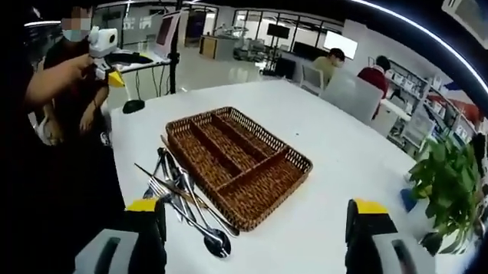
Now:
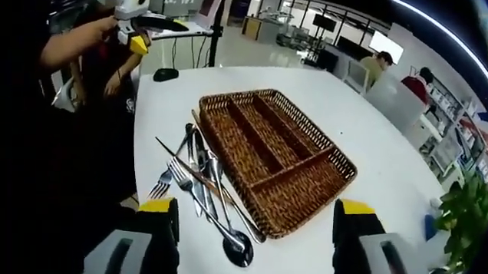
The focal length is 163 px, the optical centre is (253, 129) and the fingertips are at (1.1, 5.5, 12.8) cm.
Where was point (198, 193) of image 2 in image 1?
[177, 203]
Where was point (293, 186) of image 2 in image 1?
[255, 186]
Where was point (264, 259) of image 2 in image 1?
[241, 249]
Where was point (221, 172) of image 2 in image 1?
[192, 183]
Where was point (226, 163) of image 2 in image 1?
[194, 174]
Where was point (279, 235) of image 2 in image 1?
[249, 227]
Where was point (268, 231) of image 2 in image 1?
[239, 224]
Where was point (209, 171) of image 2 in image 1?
[182, 184]
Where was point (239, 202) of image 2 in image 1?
[211, 205]
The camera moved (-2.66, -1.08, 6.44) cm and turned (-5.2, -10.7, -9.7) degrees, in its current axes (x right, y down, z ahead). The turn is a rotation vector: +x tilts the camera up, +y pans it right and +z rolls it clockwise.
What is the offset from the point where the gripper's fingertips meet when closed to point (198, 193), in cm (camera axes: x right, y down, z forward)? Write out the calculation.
In image 1: (177, 203)
Lens distortion: too large to triangulate
Depth ≈ 26.1 cm
Right of the camera ≈ -9.8 cm
Down from the camera ≈ 11.3 cm
Offset = (right, down, depth) − fingertips = (-9.8, 11.3, 26.1) − (1.1, 5.5, 12.8) = (-10.9, 5.8, 13.3) cm
Between the fingers? no
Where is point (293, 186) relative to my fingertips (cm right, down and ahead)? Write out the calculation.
In image 1: (255, 186)
Lens distortion: too large to triangulate
Depth ≈ 30.9 cm
Right of the camera ≈ 8.1 cm
Down from the camera ≈ 11.5 cm
Offset = (right, down, depth) − fingertips = (8.1, 11.5, 30.9) − (1.1, 5.5, 12.8) = (7.0, 6.0, 18.1) cm
Between the fingers? no
